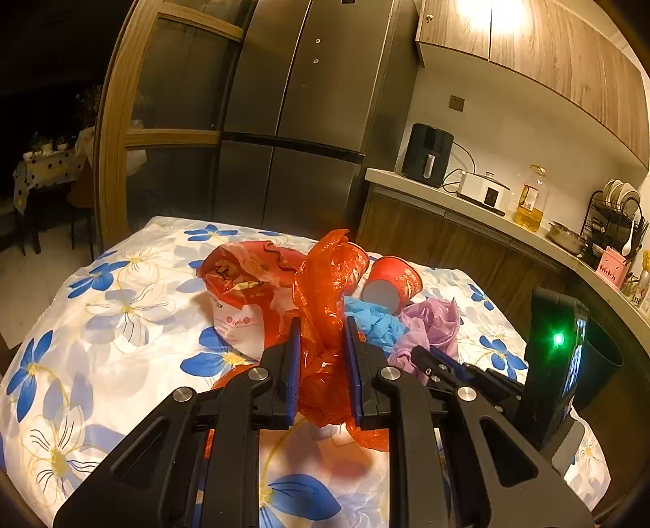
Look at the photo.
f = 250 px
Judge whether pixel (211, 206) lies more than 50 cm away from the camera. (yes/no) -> yes
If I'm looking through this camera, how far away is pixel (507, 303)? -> around 82.0 cm
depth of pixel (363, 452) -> around 14.6 cm
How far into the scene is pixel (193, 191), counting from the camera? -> around 115.6 cm
